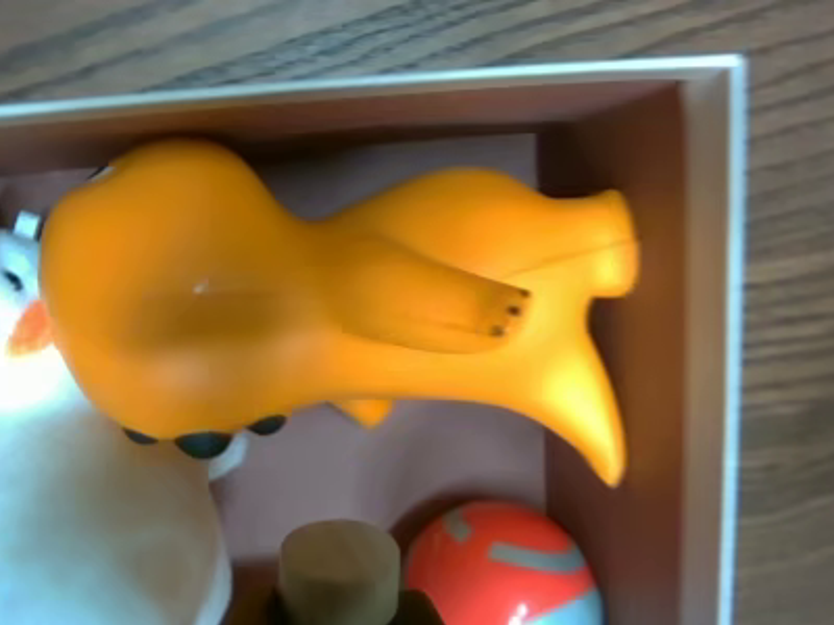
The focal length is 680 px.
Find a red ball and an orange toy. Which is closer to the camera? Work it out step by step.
Red ball: at (497, 565), depth ≈ 18.4 cm
Orange toy: at (242, 313), depth ≈ 14.0 cm
Depths: 14.0 < 18.4
Closer to the camera: orange toy
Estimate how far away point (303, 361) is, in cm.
14.5
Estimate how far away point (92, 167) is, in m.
0.193
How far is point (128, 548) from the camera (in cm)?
15.5
